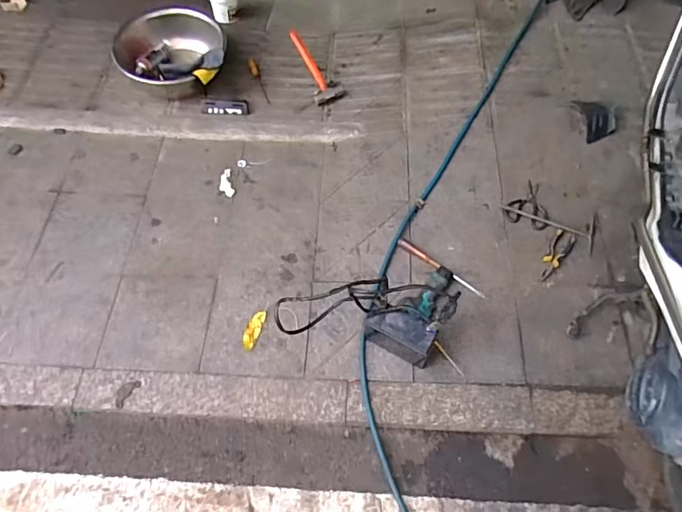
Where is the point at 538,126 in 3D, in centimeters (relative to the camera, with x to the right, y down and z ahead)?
(66.6, -43.5, 159.7)

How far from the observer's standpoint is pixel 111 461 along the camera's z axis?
118.8 centimetres

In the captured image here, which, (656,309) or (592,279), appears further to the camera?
(592,279)

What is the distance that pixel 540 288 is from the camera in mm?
1353

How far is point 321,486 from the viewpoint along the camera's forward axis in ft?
3.868

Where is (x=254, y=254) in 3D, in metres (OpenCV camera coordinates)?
(-0.272, -0.003, 1.483)

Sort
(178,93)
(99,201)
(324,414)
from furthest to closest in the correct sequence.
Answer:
(178,93) → (99,201) → (324,414)

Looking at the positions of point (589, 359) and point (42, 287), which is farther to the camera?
point (42, 287)

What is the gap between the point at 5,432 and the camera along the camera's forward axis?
1222 millimetres

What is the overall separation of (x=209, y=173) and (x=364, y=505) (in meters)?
1.132

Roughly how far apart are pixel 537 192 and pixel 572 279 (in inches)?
11.89

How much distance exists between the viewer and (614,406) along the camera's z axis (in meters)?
1.211

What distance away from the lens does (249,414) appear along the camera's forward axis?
125.5 cm

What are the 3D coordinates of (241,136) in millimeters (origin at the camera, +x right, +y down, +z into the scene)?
(-354, -425, 1682)

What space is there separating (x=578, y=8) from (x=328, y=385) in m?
1.698

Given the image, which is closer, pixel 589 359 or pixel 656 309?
pixel 656 309

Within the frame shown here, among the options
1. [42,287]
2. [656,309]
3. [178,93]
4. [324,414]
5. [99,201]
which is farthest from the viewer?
[178,93]

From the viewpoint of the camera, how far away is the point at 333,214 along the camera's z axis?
1.541m

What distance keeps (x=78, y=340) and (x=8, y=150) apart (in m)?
0.771

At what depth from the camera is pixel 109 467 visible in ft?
3.873

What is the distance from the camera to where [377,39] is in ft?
6.112

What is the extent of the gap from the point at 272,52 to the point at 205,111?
40.2 centimetres

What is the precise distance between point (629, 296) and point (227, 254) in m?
1.158
